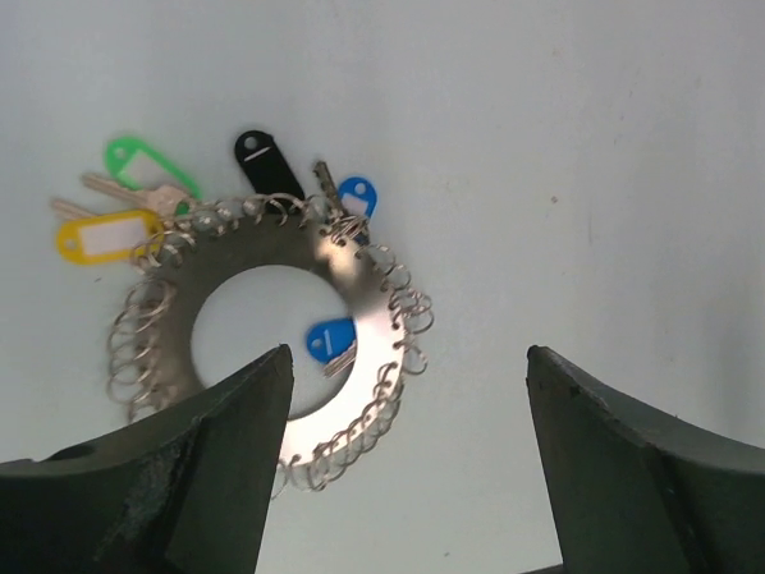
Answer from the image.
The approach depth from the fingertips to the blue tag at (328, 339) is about 8.1 cm.
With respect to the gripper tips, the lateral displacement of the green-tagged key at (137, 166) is 13.6 cm left.
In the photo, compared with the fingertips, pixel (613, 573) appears lower.
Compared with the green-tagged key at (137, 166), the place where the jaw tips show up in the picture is lower.
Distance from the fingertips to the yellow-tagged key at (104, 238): 18.6 cm.
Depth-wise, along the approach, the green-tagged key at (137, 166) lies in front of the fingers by 12.8 cm.
